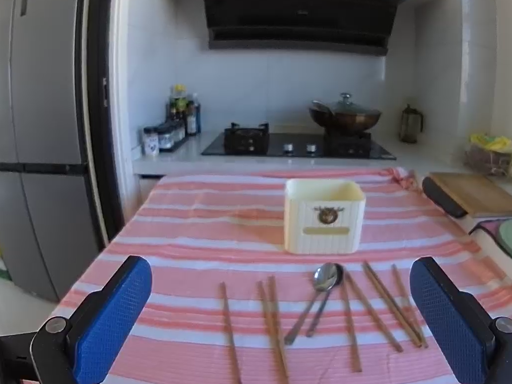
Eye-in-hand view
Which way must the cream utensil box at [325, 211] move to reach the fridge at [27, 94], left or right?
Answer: Left.
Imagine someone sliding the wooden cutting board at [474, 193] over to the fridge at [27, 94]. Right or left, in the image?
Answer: Left.
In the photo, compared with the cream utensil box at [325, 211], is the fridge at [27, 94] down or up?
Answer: Up.
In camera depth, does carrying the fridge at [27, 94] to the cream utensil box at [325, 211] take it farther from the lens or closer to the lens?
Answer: Closer.
